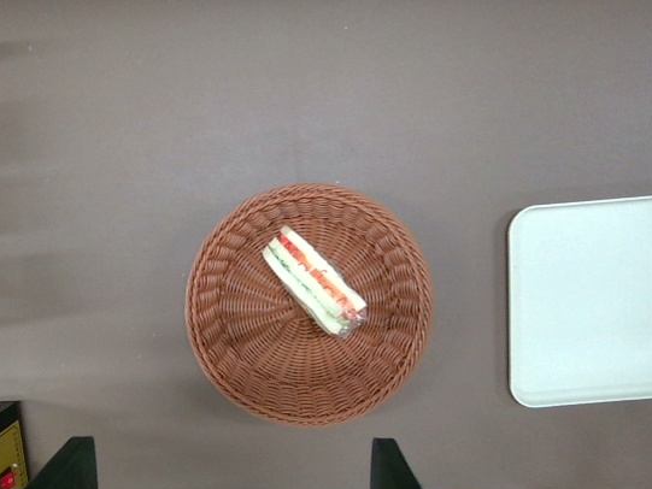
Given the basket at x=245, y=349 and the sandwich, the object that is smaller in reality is the sandwich.
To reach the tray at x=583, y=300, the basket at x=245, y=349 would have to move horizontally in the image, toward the right.
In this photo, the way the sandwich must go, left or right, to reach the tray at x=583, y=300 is right.
